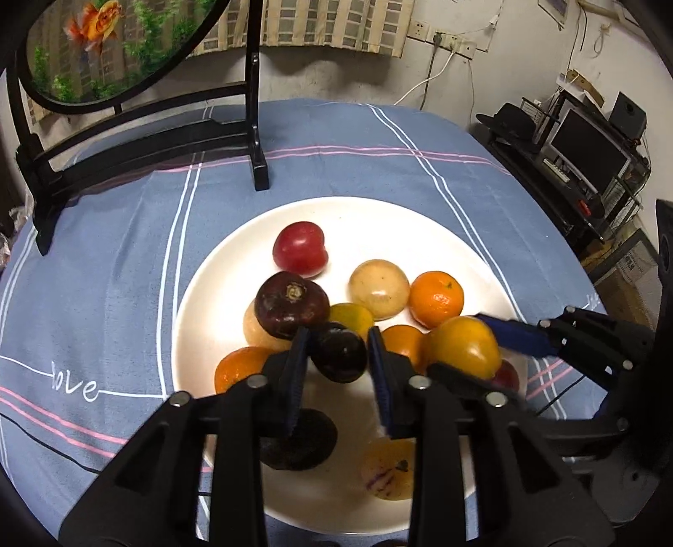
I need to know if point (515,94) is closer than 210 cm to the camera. yep
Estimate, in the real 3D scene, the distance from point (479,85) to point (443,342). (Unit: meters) Somewhere around 1.276 m.
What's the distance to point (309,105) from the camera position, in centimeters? It's about 40.3 cm away.
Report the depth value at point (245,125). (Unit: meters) 0.267 m from the camera.
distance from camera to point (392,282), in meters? Point (392,282) sits about 0.177 m away.
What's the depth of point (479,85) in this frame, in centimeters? It's about 83.0 cm away.
